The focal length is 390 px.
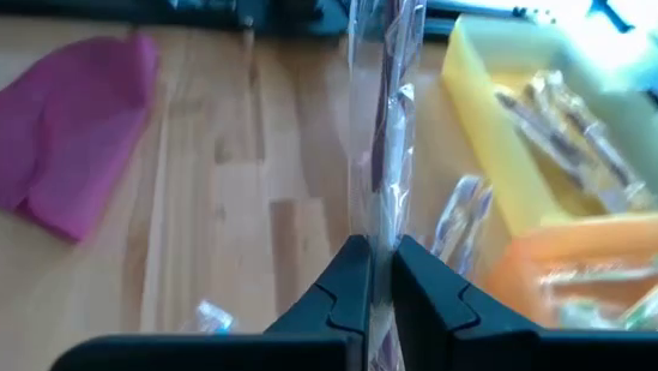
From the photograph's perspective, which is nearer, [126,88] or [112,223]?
[112,223]

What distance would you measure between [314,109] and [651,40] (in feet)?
10.061

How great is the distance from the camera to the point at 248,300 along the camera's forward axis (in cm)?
27.3

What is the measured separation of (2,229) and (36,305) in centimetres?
6.3

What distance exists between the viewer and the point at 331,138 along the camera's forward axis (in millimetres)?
370

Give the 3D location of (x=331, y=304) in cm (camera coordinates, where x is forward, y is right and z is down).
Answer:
(6.7, 0.1, 2.0)

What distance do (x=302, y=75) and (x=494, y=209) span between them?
236mm

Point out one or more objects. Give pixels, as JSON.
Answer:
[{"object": "clear wrapper", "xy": [378, 147]}]

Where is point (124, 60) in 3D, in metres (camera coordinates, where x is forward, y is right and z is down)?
(0.357, -0.185, -0.113)

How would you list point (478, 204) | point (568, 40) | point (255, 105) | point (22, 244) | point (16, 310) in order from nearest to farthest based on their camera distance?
point (16, 310)
point (22, 244)
point (478, 204)
point (255, 105)
point (568, 40)

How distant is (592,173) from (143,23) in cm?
48.6

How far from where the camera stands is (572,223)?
27.2 cm

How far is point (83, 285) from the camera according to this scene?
0.261m

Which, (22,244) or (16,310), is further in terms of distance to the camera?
(22,244)

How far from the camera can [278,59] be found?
0.419m

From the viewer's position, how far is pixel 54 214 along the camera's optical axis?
0.871ft

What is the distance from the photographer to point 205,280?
276mm

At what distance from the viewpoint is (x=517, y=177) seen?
32.5 centimetres
